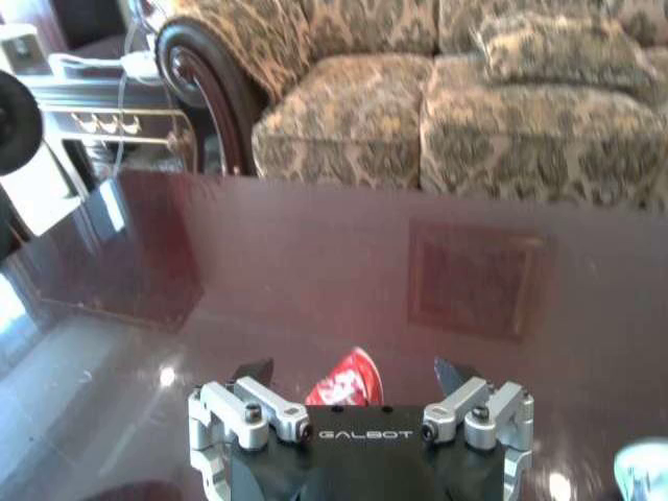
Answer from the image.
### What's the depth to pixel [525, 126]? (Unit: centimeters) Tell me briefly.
84.5 cm or so.

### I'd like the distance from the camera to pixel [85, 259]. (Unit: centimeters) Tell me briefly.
Its depth is about 56.3 cm.

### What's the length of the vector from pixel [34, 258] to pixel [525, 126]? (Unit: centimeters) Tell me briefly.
About 105.2 cm, straight-line.

